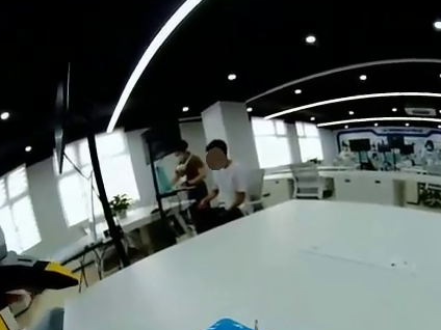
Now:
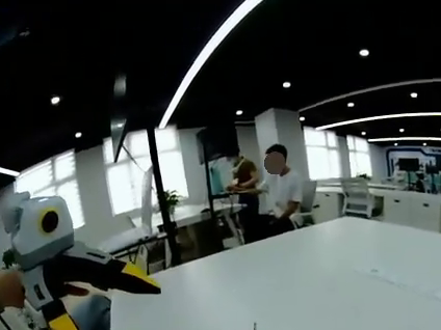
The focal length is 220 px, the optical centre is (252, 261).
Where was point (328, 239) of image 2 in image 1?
[272, 223]
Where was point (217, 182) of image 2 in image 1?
[164, 181]
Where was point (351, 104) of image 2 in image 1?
[298, 91]
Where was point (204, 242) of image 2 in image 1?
[158, 243]
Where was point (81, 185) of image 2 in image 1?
[34, 200]
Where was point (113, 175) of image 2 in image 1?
[65, 187]
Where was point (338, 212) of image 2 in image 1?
[289, 197]
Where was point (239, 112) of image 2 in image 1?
[185, 108]
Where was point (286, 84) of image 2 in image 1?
[231, 76]
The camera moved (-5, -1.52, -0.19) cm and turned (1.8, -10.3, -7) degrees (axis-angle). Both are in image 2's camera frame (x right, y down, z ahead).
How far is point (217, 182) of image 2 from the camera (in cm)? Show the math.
Match in image 1: (164, 181)
Lens distortion: too large to triangulate
Depth by eye ≈ 187.8 cm
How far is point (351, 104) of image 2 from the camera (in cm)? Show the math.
Match in image 1: (298, 91)
Lens distortion: too large to triangulate
Depth by eye ≈ 326.0 cm
